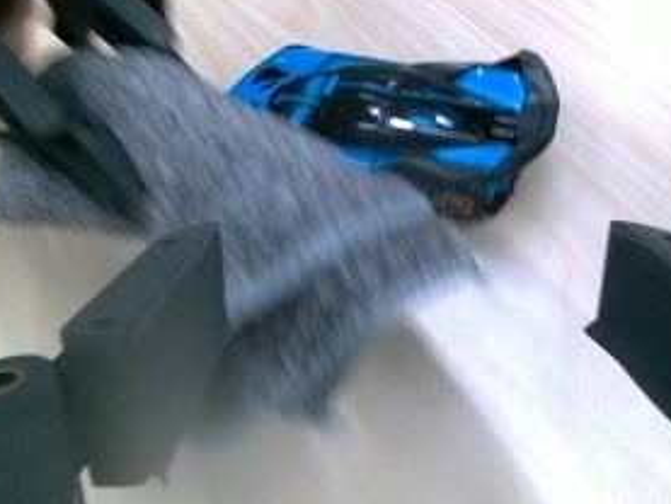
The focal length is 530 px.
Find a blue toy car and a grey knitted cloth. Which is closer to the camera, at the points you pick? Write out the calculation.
Blue toy car: at (449, 124), depth ~ 20.7 cm
Grey knitted cloth: at (233, 161), depth ~ 15.5 cm
Comparison: 15.5 < 20.7
Closer to the camera: grey knitted cloth
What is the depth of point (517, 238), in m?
0.208
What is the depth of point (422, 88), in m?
0.215
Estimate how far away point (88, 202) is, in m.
0.151
